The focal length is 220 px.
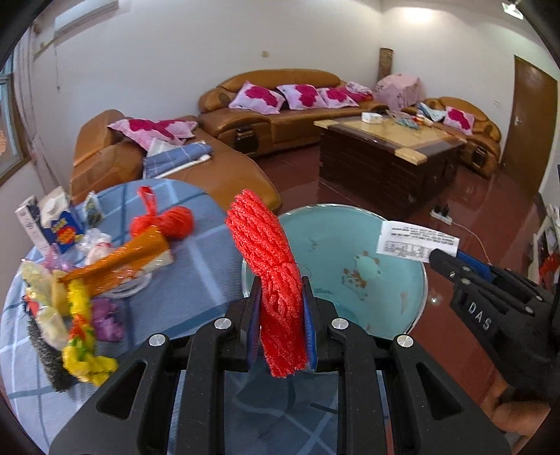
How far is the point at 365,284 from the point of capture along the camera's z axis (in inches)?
14.16

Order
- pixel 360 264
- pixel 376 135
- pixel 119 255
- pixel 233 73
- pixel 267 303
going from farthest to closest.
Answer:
pixel 233 73
pixel 376 135
pixel 360 264
pixel 119 255
pixel 267 303

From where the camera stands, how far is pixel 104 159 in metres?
0.820

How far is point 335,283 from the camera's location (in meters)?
0.407

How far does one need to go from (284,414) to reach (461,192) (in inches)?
84.70

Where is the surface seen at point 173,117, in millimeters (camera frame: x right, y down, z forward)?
(-1240, -1307, 2026)

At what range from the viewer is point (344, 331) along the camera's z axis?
0.227 ft

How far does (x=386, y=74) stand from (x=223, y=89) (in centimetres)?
334.7

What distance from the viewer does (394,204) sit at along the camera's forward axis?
1153mm

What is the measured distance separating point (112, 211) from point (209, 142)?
110.3 centimetres

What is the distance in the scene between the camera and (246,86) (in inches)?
75.81

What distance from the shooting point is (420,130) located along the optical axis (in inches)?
52.81

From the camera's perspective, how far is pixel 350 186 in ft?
4.702

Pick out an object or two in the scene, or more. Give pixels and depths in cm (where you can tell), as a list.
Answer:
- orange wrapper (116, 262): 18.4 cm
- knotted red net bag (168, 221)
- dark coffee table (385, 154): 104.4 cm
- light blue basin (350, 241): 34.2 cm
- round table (196, 280): 20.8 cm

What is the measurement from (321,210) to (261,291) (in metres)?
0.231

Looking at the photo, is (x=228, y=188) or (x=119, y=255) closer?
(x=119, y=255)

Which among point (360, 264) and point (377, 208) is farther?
point (377, 208)

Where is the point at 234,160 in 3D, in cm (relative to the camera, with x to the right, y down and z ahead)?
(-22.3, -33.9, 100.4)
